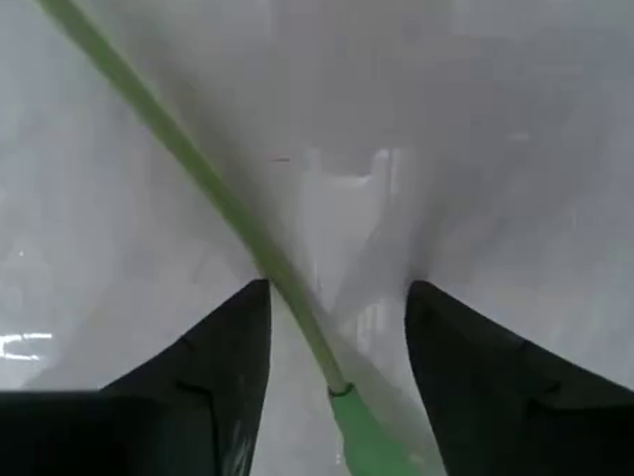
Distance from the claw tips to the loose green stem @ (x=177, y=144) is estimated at 5.1 cm.
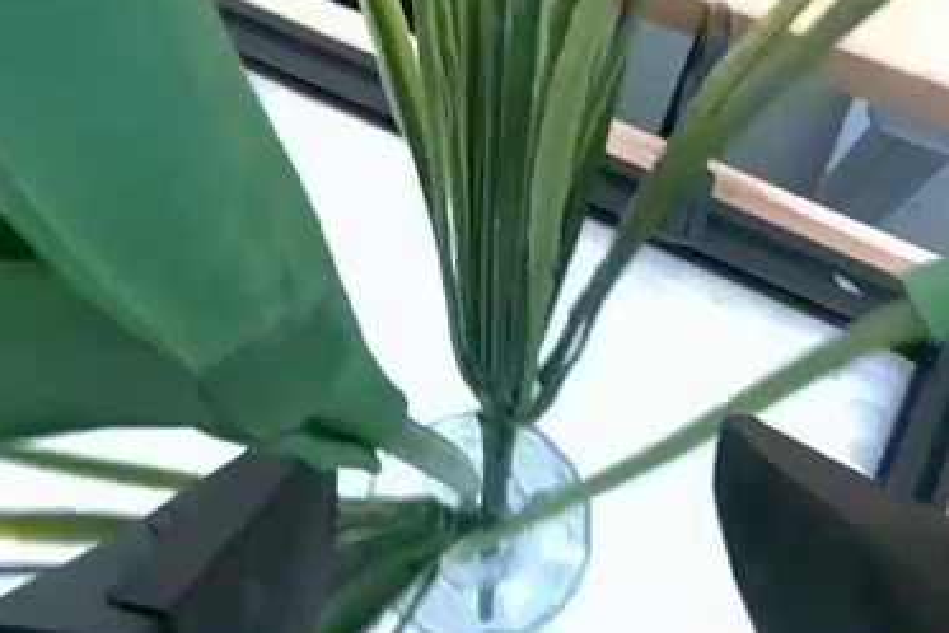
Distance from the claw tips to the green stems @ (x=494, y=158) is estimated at 4.9 cm.
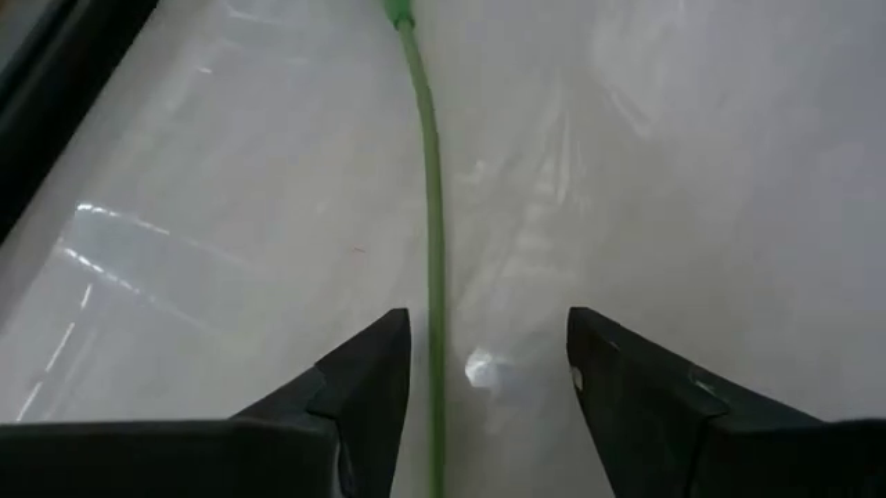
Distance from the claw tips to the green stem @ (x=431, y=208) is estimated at 4.2 cm.
